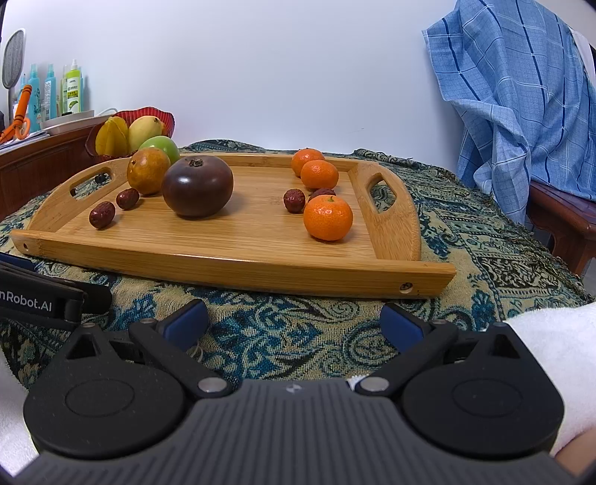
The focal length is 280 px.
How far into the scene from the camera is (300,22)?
566mm

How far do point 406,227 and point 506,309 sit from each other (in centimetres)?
10.1

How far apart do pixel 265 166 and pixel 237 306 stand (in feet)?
0.848

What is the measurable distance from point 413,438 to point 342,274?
11.8 cm

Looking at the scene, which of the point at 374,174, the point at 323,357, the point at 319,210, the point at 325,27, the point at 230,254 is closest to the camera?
the point at 323,357

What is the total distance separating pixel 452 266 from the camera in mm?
150

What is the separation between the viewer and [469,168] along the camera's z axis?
626mm

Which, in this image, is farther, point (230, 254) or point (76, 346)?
point (230, 254)

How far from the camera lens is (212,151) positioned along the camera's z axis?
571 mm

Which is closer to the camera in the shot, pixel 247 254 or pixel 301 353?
pixel 301 353

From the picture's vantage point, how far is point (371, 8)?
1.732 ft

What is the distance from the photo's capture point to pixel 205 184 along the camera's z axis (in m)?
0.217

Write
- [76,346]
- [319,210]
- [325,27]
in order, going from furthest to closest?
[325,27] > [319,210] > [76,346]

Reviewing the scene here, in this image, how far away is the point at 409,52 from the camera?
576 mm

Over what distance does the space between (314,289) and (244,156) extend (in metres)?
0.268

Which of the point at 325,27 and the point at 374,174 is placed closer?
the point at 374,174

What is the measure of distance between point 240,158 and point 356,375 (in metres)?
0.324

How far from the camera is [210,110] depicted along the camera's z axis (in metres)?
0.692

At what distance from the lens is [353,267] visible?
15.1 centimetres

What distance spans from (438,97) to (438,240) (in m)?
0.615

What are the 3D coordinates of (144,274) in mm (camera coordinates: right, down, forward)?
(-102, 24, 168)

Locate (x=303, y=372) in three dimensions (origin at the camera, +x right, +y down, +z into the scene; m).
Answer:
(0.004, 0.067, 0.127)

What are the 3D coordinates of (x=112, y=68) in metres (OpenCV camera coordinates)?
(-0.590, -0.546, 0.623)
